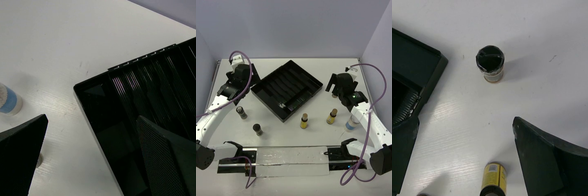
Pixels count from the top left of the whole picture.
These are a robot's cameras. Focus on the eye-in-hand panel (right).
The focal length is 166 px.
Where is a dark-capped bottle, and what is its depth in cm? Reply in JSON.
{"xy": [490, 63], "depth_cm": 23.9}
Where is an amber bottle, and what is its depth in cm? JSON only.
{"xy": [493, 182], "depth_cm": 23.9}
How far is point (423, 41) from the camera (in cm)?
37.5
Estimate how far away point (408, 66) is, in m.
0.373
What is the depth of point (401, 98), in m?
0.369
